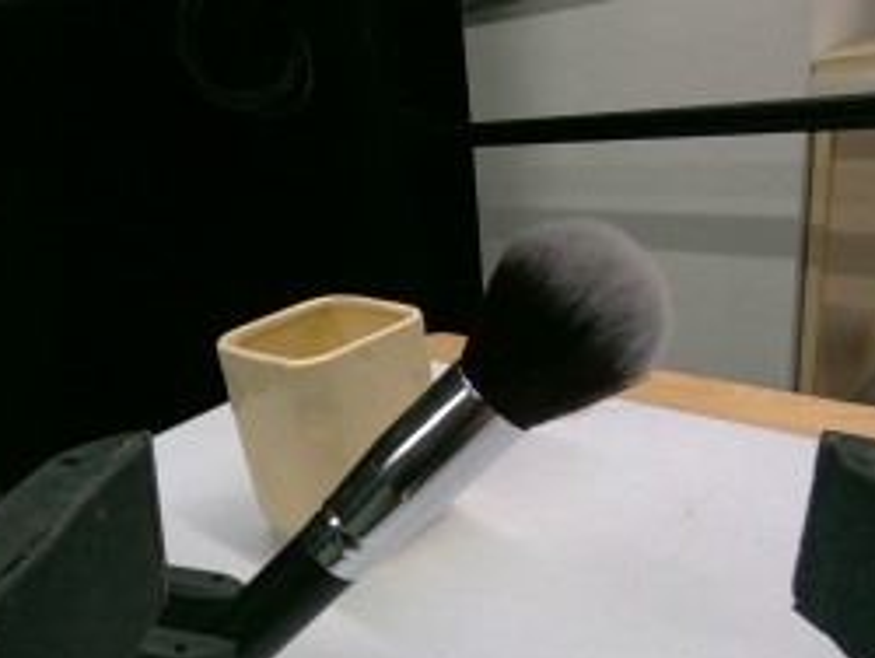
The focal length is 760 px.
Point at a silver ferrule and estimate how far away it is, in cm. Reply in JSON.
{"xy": [453, 435], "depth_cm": 14.7}
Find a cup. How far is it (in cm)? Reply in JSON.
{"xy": [327, 372], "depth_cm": 32.6}
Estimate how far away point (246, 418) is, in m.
0.368
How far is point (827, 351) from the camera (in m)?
1.452
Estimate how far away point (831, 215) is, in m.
1.306
